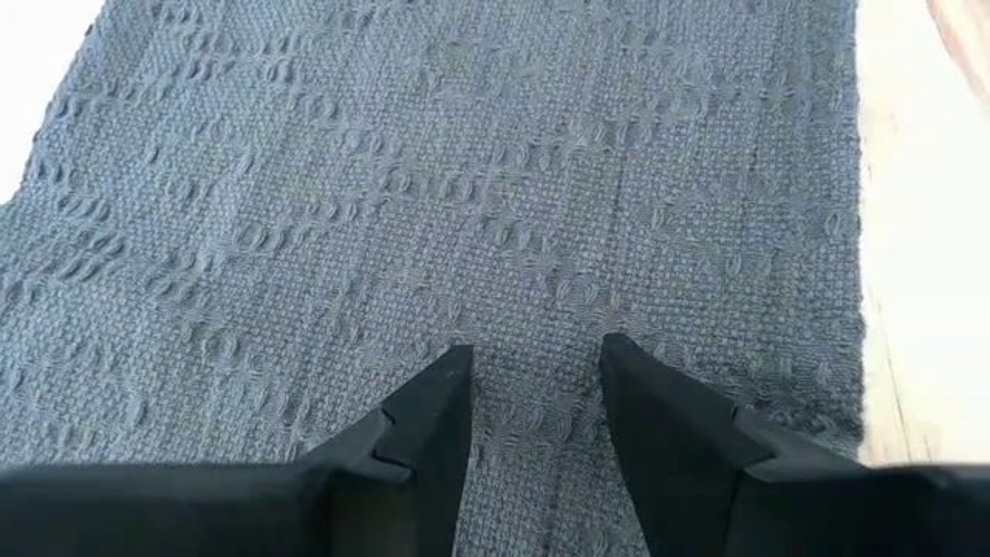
Operator: how far is the textured weave seen at [351, 183] off the gripper centerline, left or right? Use millimetres. Roughly is fine. Tell me briefly.
Robot: Approximately 50 millimeters left.
Operator: Give the up/down error between the gripper's forward axis and the textured weave seen at [351, 183], measured in the wrist camera view. Use millimetres. Roughly is fine. Tell me briefly.
Robot: 34 millimeters up relative to the gripper axis.
Operator: Forward gap along the gripper's axis between gripper tips and the textured weave seen at [351, 183]? Use millimetres. Roughly is fine. Tell me briefly.
Robot: I'd say 40 millimeters.
